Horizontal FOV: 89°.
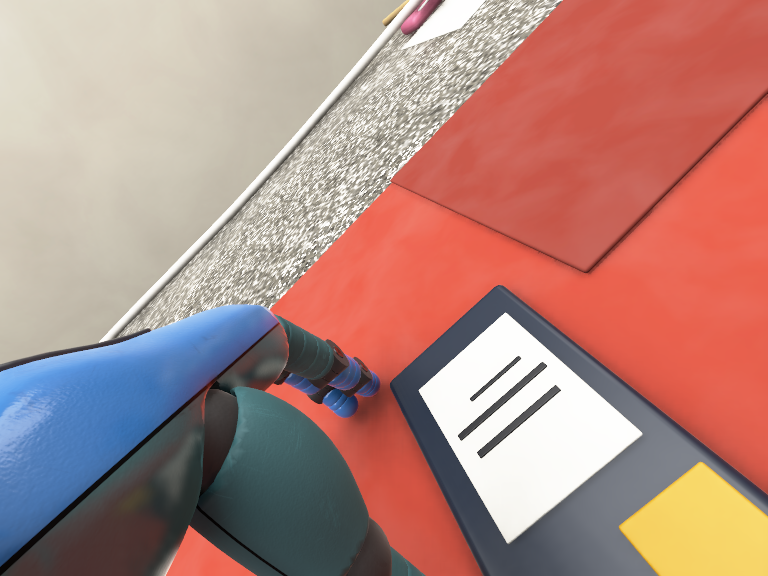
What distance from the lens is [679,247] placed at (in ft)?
0.52

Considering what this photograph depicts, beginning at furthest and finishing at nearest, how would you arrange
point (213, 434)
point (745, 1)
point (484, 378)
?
point (745, 1) > point (484, 378) > point (213, 434)

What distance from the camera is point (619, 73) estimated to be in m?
0.24

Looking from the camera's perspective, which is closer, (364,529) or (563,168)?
(364,529)

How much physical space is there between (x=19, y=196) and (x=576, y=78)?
137.0 centimetres

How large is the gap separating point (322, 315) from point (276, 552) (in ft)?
0.76

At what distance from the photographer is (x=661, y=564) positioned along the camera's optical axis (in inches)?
3.98

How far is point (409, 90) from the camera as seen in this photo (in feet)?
1.78

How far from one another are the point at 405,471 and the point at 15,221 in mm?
1386

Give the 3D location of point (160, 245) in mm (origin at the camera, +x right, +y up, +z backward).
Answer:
(-709, 135, -1231)

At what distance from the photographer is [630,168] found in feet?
0.63

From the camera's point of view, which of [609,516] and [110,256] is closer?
[609,516]

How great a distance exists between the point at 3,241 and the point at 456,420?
1.43m

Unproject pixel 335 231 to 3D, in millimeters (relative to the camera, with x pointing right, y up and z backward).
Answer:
(-52, 61, -419)

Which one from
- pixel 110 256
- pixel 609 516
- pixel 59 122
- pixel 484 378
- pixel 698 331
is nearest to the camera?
pixel 609 516

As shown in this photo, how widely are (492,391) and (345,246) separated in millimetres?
219

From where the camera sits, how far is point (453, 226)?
264 millimetres

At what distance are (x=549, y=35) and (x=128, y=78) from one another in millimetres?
1135

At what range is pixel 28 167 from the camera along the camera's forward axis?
103.3 cm

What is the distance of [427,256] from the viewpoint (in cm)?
26.2

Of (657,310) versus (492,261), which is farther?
(492,261)

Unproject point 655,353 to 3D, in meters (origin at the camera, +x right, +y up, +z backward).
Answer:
(0.098, -0.024, -0.140)

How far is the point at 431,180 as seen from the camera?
1.031 feet
